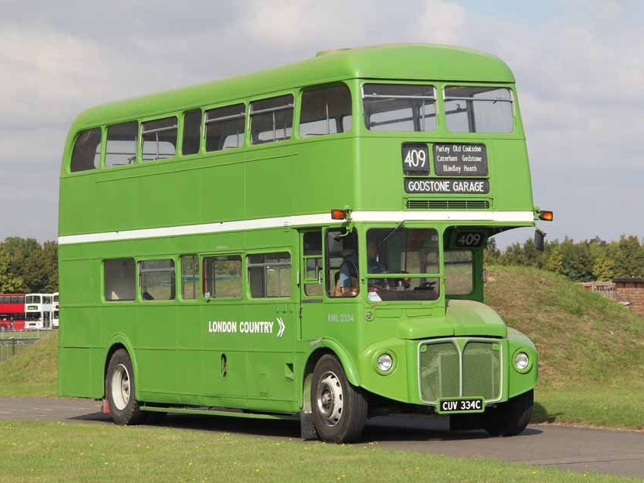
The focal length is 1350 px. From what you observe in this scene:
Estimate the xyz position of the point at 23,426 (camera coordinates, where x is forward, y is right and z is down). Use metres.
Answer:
(20.14, -4.47, 2.76)

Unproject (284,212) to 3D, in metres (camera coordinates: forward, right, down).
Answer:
(18.25, -0.51, -0.39)

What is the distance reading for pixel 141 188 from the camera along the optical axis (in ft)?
70.5

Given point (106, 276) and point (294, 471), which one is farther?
point (106, 276)

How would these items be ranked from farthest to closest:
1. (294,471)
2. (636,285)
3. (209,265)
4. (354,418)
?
1. (636,285)
2. (209,265)
3. (354,418)
4. (294,471)

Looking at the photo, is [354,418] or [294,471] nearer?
[294,471]

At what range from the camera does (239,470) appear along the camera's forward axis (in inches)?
516

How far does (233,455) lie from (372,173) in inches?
163

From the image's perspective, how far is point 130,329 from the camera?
22208mm

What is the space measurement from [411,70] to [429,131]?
0.83 metres

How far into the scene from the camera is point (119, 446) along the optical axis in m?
16.1

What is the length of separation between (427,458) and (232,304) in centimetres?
633

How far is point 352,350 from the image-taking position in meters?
16.9

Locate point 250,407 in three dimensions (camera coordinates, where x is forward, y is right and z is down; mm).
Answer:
(19278, -1022, 2371)

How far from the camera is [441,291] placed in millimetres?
17427

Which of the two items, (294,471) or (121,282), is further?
(121,282)

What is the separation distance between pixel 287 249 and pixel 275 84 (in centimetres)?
229

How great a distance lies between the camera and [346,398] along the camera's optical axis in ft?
55.0

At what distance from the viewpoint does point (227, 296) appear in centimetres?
1989

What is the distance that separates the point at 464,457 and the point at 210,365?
6.39m

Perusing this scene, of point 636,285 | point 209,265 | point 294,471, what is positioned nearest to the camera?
point 294,471

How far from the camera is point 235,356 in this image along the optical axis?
19.6 meters

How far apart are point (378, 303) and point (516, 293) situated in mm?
17406
